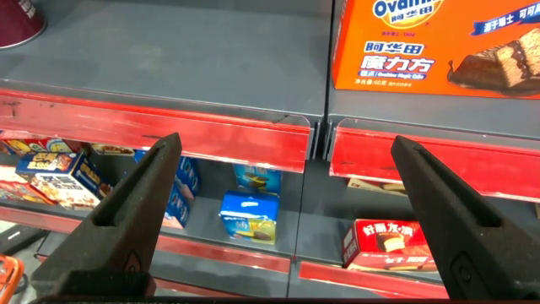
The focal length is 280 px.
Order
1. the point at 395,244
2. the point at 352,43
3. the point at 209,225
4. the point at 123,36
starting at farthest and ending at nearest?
the point at 209,225
the point at 395,244
the point at 123,36
the point at 352,43

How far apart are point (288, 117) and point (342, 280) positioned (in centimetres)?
49.5

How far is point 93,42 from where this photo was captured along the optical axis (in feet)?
0.91

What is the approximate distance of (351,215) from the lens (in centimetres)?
62.1

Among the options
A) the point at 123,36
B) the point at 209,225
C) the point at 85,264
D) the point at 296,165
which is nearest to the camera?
the point at 85,264

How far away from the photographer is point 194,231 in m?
0.59

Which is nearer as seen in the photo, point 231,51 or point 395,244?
point 231,51

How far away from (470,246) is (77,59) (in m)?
0.32

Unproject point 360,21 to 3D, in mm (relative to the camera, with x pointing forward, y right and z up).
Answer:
(181, 61, 86)

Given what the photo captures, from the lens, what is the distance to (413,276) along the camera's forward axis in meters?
0.54

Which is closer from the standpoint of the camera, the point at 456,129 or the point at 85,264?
the point at 85,264

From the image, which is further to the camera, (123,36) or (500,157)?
(123,36)

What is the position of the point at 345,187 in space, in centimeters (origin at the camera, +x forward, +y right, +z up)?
(65.8, 18.5, -8.5)

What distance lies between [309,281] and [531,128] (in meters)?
0.52

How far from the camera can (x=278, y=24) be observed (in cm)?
28.5

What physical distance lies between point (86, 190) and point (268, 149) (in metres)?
0.47

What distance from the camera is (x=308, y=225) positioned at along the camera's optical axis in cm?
61.2

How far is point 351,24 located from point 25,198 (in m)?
0.74

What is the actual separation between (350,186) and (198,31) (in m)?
0.50

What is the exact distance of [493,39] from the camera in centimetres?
18.1

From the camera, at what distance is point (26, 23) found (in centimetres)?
27.1

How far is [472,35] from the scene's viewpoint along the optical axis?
0.18 metres

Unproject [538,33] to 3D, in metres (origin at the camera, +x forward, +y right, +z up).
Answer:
(0.176, 0.173, 0.075)
